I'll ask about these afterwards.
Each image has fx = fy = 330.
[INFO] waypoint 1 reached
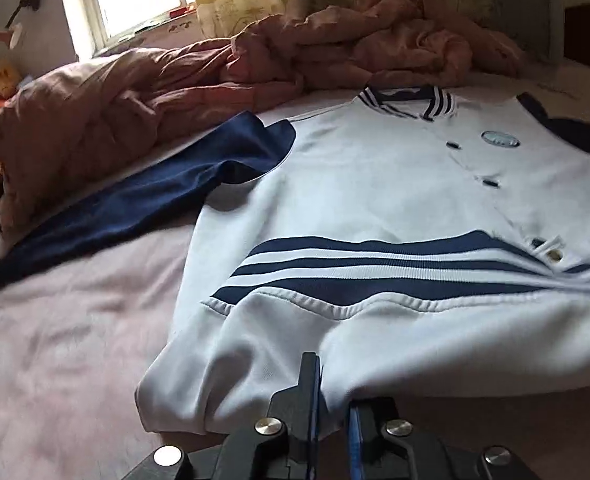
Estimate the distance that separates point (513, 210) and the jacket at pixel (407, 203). approximately 10.6cm
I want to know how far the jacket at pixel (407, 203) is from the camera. approximately 29.5cm
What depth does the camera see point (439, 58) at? approximately 61.5cm
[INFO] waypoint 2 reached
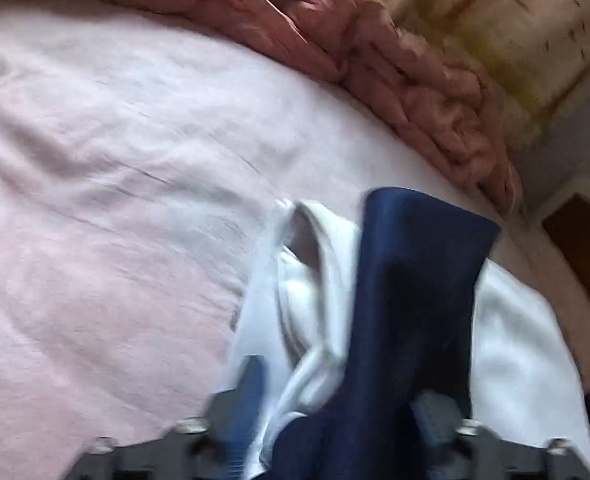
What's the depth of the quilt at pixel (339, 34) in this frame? approximately 56.3cm
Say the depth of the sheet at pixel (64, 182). approximately 14.4cm
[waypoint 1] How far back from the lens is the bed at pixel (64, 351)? approximately 22.6cm
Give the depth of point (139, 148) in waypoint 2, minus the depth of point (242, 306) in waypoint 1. 3.7cm
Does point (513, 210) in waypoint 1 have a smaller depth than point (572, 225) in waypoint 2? yes
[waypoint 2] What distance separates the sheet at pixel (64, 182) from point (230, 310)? approximately 11.8cm
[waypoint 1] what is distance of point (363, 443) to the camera approximately 6.5cm
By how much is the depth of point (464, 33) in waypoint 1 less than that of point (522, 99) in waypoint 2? 17.9cm
